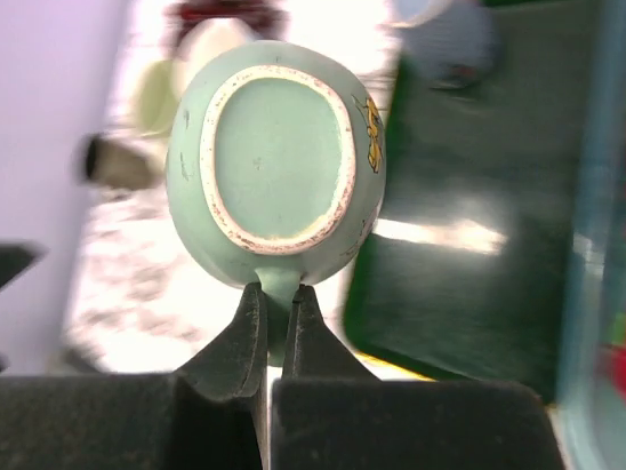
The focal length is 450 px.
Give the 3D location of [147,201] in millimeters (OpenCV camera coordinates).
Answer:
(-233, -47, 627)

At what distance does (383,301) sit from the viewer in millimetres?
398

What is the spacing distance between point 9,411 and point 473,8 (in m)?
0.36

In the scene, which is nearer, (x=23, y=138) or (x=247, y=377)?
(x=247, y=377)

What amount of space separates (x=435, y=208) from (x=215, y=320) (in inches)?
11.22

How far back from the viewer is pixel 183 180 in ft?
0.40

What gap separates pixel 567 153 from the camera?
12.98 inches

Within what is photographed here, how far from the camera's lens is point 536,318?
0.33 m

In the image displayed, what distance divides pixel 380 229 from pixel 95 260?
492 mm

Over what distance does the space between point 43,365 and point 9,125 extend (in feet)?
1.25

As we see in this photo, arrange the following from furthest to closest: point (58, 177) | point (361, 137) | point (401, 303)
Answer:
point (58, 177)
point (401, 303)
point (361, 137)

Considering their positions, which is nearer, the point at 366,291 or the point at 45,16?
the point at 366,291

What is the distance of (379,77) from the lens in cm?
43.5

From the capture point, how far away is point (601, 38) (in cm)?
32.7

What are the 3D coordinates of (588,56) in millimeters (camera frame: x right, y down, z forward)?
(203, -131, 330)

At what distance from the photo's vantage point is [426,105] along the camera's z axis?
1.312ft

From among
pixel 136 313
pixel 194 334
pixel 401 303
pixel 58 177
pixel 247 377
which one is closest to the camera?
pixel 247 377

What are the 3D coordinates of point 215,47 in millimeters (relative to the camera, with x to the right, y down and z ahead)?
(-92, -176, 420)

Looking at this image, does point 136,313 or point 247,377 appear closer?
point 247,377

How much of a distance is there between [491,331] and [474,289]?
0.03 metres

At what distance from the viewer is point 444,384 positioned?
34 mm

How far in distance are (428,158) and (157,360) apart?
1.373 ft

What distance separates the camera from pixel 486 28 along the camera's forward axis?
33.7cm
